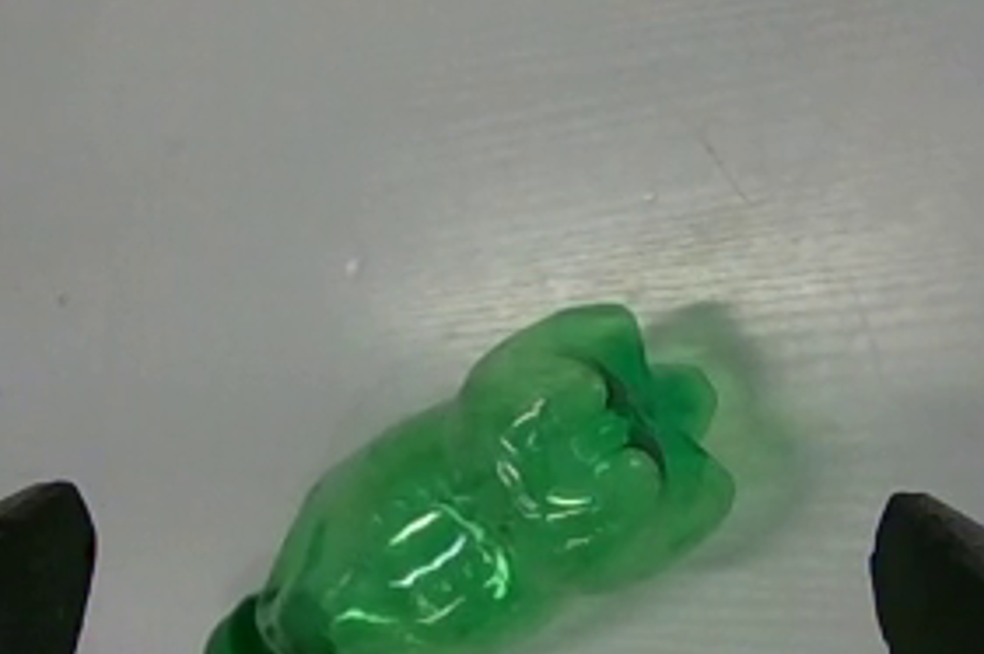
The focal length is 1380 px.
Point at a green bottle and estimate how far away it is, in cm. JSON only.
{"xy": [548, 487], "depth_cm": 28.8}
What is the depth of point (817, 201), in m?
0.310
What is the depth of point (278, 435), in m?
0.382
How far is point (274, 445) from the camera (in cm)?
38.2
